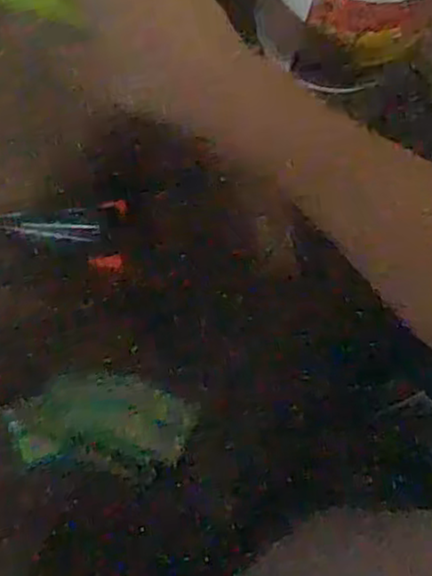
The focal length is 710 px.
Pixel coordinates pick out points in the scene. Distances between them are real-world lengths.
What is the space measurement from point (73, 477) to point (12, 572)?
0.191ft

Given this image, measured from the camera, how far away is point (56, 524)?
0.40 metres

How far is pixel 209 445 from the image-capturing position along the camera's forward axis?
429 mm

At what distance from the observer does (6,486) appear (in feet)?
1.30

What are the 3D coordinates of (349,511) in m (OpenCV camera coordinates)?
(0.076, 0.128, 0.422)

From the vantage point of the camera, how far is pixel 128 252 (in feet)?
1.43

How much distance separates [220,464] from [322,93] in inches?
9.23

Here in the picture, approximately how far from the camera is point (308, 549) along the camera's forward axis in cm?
42.2

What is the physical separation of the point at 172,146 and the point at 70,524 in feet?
0.75

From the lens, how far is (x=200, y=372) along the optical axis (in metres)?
0.43

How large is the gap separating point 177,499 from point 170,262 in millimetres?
140

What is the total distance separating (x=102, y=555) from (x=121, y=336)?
0.12m

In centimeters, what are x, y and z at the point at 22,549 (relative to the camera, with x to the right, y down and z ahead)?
(-10.7, 14.4, 39.3)

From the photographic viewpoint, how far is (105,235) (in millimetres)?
433

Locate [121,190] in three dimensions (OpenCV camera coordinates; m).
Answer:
(-0.059, -0.060, 0.430)

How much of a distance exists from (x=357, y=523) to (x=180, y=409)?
11.9cm

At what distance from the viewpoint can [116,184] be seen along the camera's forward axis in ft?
1.41

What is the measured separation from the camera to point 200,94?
419mm
